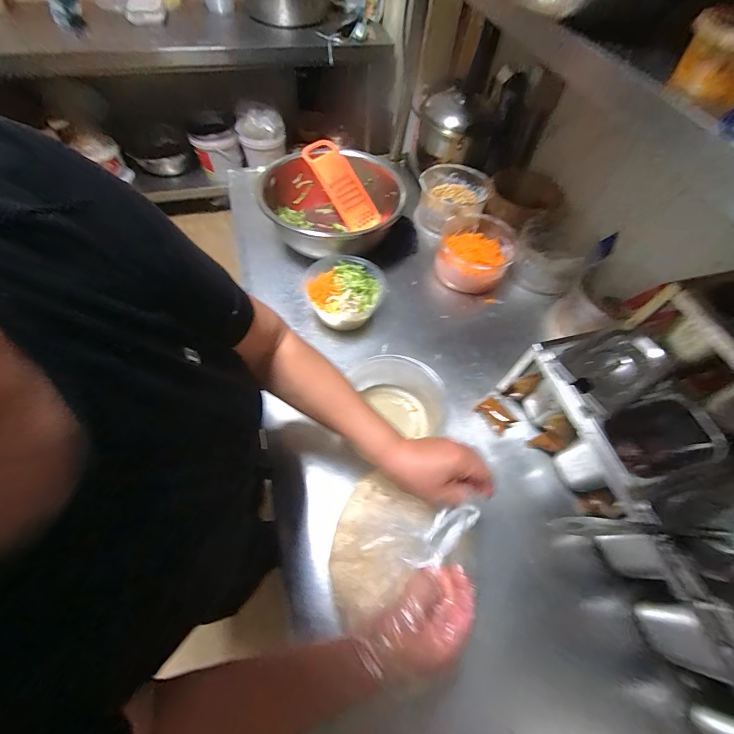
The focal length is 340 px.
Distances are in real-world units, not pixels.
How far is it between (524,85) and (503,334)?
637mm

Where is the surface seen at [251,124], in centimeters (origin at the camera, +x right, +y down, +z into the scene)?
(-59.5, -124.9, 177.8)

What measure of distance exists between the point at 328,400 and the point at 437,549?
0.198m

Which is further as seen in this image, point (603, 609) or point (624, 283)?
point (624, 283)

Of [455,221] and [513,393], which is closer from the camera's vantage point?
[513,393]

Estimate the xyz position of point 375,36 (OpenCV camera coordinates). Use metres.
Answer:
(0.040, -1.483, 1.547)

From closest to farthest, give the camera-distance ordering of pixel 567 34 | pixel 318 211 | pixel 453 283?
pixel 567 34 < pixel 453 283 < pixel 318 211

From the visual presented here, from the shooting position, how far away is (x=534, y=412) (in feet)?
2.034

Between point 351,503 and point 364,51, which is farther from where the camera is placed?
point 364,51

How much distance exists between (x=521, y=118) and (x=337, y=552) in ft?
3.585

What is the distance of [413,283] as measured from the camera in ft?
2.658

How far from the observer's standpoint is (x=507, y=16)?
498 millimetres

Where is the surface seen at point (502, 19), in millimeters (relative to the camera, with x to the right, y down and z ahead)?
(202, -519, 515)

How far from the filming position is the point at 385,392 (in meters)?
0.653

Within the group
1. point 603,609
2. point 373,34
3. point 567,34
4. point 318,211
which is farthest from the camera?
point 373,34

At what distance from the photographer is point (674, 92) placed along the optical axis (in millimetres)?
356

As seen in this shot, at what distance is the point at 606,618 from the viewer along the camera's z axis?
52.2 cm

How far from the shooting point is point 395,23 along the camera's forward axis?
1.598 m

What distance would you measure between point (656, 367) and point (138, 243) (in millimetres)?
887

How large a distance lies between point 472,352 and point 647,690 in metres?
0.559

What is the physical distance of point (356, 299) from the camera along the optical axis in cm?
68.0

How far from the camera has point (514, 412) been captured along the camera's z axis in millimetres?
634
